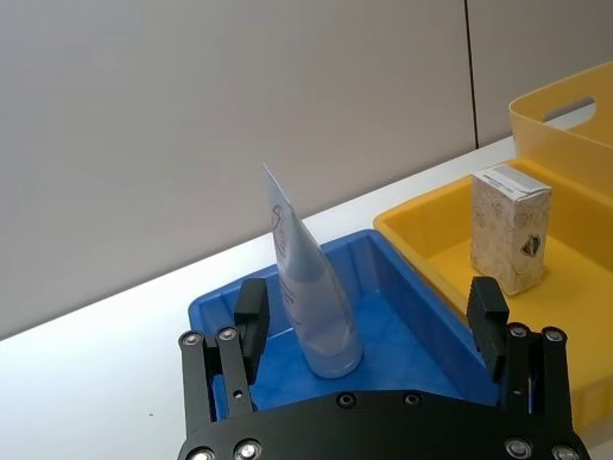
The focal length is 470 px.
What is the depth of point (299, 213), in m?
0.607
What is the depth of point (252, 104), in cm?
50.9
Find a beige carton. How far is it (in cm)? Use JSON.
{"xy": [510, 200], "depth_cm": 36.6}
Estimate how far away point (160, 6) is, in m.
0.424
